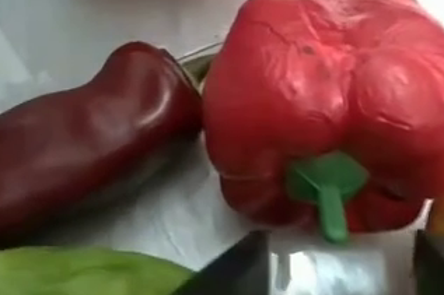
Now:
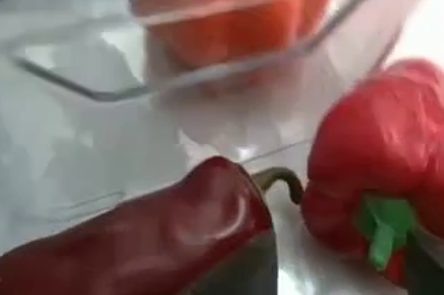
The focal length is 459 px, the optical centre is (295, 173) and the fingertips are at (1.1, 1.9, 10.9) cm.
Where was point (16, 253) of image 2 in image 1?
out of view
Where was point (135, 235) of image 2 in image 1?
[45, 130]
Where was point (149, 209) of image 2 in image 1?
[60, 101]
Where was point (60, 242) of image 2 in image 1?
out of view
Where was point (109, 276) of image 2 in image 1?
[17, 174]
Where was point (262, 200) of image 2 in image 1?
[192, 85]
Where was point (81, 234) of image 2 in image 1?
out of view
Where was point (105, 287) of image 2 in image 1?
[13, 186]
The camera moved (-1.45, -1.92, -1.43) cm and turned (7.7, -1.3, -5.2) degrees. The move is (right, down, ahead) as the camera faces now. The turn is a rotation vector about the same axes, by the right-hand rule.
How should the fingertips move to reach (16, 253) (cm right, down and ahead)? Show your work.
In image 1: out of view, so can't triangulate
Depth ~ 13.1 cm
Right of the camera = (x - centre x) * depth / focal length = (16 - 295) * 13.1 / 459 = -8.0 cm
Down from the camera = (y - centre y) * depth / focal length = (253 - 173) * 13.1 / 459 = 2.3 cm
Offset = (right, down, depth) - fingertips = (-8.0, 2.3, 13.1) - (1.1, 1.9, 10.9) = (-9.1, 0.4, 2.2) cm
Between the fingers? no
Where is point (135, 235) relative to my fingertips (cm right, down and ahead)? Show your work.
In image 1: (45, 130)
Lens distortion: small
With the camera's turn undone = (45, 130) rotated by (-7.7, 1.3, 5.2) degrees = (62, 170)
Disparity in x = 62 - 135 = -73 px
Pixels from centre = 62 - 295 = -233 px
Depth = (focal length * move right - pixels from centre * move ahead) / disparity = (459 * (-1.45) - (-233) * (-1.43)) / (-73) = (-665.55 - 333.19) / (-73) = -998.74 / (-73) = 13.7 cm
Right of the camera = (x - centre x) * depth / focal length = (135 - 295) * 13.7 / 459 = -4.8 cm
Down from the camera = (y - centre y) * depth / focal length = (235 - 173) * 13.7 / 459 = 1.9 cm
Offset = (right, down, depth) - fingertips = (-4.8, 1.9, 13.7) - (1.1, 1.9, 10.9) = (-5.9, 0.0, 2.8) cm
Between the fingers? no
